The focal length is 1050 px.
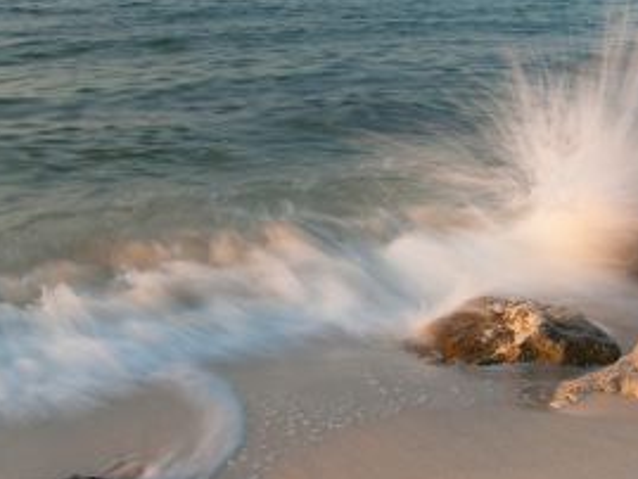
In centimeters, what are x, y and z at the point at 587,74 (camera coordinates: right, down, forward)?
(450, -279, 1731)

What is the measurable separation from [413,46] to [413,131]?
25.3ft

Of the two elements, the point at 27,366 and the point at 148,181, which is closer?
the point at 27,366

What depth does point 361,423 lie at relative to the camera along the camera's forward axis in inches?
178

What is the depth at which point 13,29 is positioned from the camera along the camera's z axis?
20357mm

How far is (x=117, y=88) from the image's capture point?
14.8 m

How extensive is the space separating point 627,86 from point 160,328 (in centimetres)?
1205

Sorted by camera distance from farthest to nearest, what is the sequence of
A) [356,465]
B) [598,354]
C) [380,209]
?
[380,209] → [598,354] → [356,465]

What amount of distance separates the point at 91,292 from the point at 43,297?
284 mm

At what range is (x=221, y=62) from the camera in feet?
56.5

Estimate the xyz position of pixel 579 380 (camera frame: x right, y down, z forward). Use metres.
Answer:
(1.14, 0.62, 4.51)

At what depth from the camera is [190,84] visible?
1527 centimetres

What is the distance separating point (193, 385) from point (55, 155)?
19.8 feet

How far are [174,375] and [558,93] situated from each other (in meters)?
10.9

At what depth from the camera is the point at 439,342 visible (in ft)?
17.7

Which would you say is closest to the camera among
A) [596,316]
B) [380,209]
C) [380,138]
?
[596,316]

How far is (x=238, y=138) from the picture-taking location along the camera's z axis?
466 inches

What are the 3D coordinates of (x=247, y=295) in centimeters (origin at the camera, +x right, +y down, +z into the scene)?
(-43, 35, 664)

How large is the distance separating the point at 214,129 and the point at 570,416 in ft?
28.1

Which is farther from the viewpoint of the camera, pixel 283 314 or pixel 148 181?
pixel 148 181

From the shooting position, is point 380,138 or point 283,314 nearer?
point 283,314

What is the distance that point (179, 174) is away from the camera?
402 inches

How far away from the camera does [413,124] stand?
13.1 m
